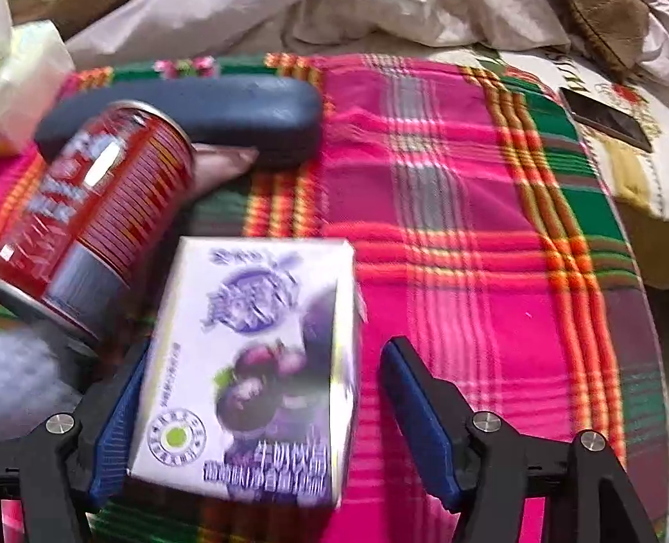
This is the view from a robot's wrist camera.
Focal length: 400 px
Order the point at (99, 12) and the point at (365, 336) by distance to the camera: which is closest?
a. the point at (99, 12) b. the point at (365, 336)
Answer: b. the point at (365, 336)
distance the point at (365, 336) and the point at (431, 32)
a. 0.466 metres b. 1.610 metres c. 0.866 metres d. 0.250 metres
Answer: a. 0.466 metres
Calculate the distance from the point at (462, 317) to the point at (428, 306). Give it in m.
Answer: 0.014 metres
